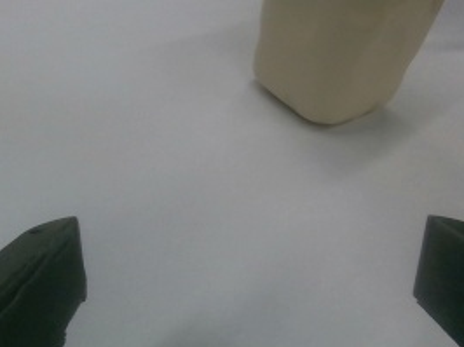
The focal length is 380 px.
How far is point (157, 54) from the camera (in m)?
0.288
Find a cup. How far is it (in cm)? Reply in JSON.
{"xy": [341, 53], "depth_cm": 20.1}
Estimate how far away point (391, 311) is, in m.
0.161
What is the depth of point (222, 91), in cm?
26.4
